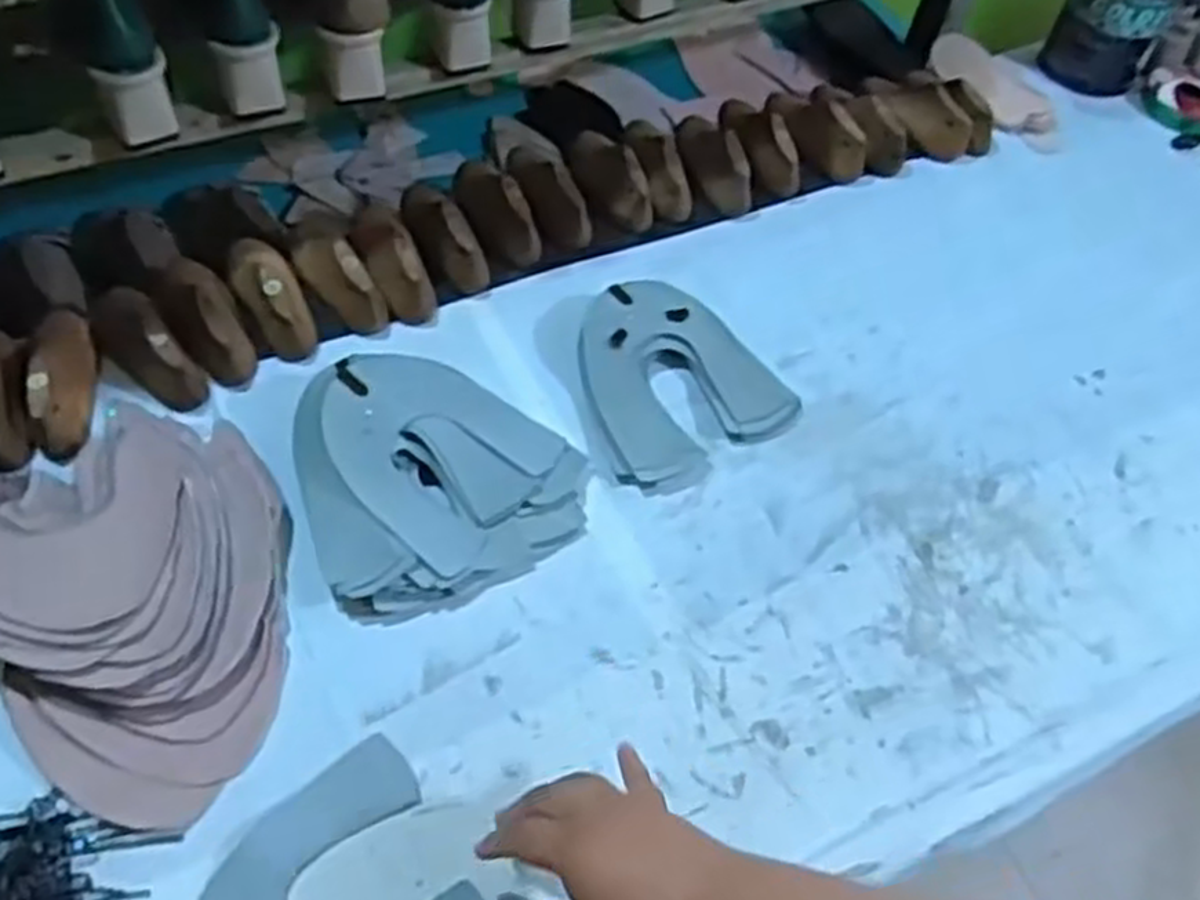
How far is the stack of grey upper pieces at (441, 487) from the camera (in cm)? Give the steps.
Edge pixels: (296, 473), (588, 473)
True size ~ 22.1 cm
Size in pixels = 588 - 296 = 292 px
Focal length ~ 1050 px
Distance from the camera = focal length * true size / size in pixels = 1050 * 22.1 / 292 = 79.5 cm
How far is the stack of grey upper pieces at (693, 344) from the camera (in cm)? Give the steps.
Edge pixels: (602, 292), (700, 473)
True size ~ 17.4 cm
Size in pixels = sqrt((700 - 602)**2 + (473 - 292)**2) = 206 px
Distance from the camera = focal length * true size / size in pixels = 1050 * 17.4 / 206 = 88.7 cm
